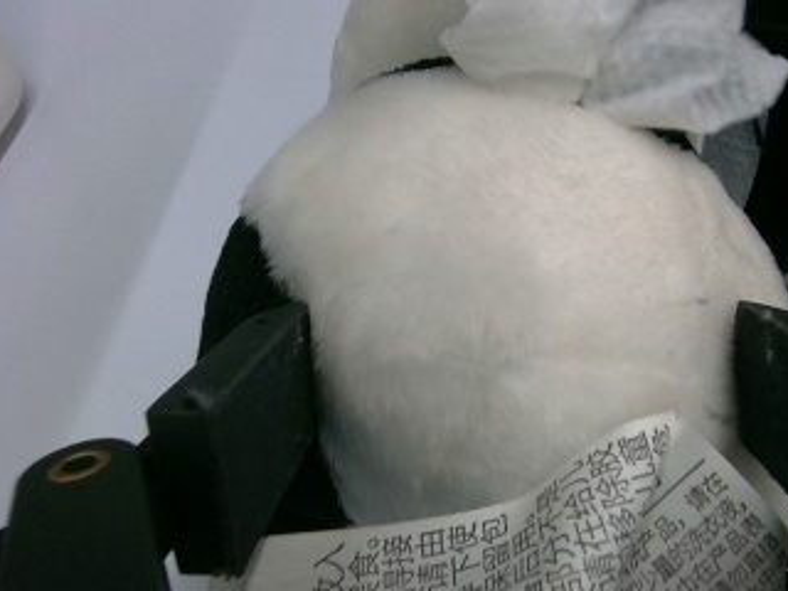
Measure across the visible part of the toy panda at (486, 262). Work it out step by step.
Real size ≈ 10.8 cm
Opposite edges: (268, 260), (773, 266)
Size in pixels = √((773 - 268)² + (266 - 260)²) = 505 px
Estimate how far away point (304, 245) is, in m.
0.10
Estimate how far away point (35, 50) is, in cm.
27.7
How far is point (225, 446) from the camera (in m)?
0.07
